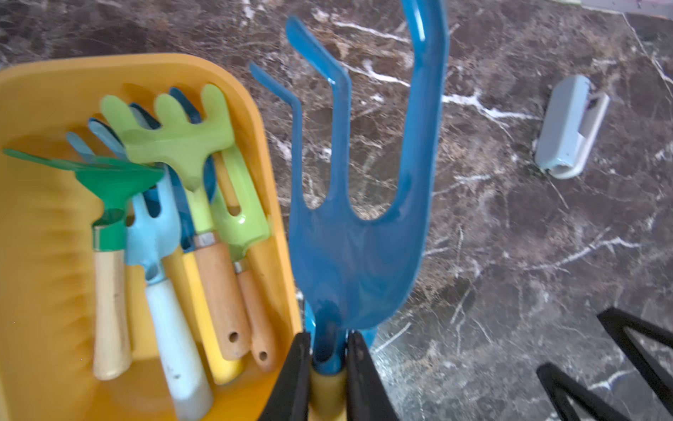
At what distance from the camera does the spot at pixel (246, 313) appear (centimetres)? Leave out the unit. 19.1
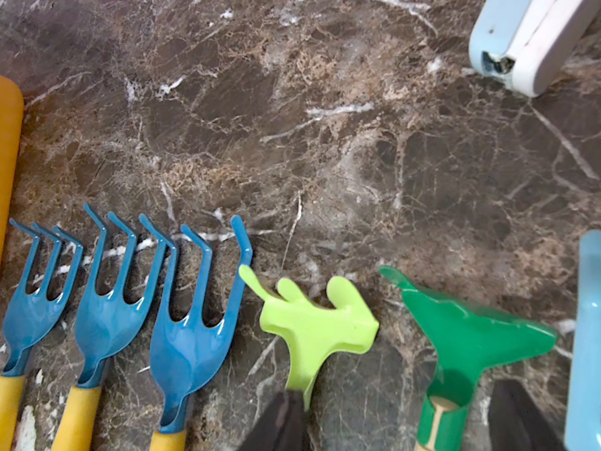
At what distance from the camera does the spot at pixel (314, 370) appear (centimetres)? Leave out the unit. 22.1
